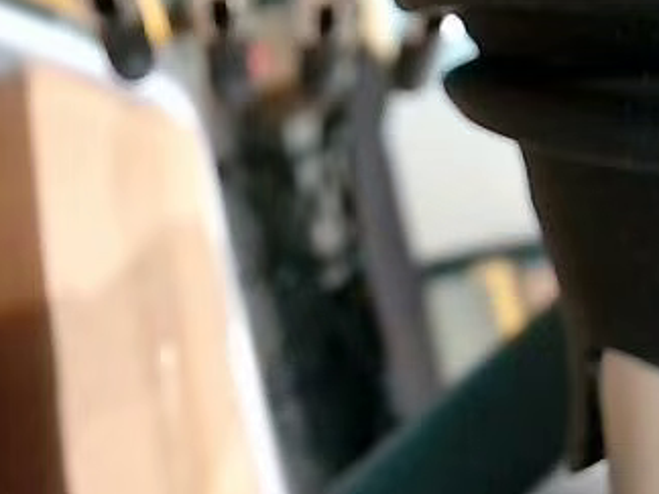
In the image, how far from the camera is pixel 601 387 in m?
0.090

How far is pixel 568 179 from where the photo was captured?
7.3 centimetres

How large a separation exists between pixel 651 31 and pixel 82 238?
238mm

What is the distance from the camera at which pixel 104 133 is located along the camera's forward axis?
0.282 metres

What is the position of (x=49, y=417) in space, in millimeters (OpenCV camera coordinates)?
(-107, 66, 228)

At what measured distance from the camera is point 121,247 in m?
0.277

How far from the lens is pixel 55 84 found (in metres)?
0.258

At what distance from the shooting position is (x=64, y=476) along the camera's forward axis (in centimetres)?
22.5

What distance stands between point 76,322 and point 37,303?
17 mm

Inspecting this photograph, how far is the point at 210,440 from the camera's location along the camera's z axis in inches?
12.26

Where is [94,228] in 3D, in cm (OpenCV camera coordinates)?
(-10.4, -0.8, 26.2)

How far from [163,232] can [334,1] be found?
0.196 m

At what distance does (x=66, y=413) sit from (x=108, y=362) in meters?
0.031

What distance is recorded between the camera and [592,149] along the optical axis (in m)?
0.064

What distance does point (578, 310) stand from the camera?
0.085 metres

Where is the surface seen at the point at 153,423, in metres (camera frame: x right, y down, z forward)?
(-0.079, 0.080, 0.273)
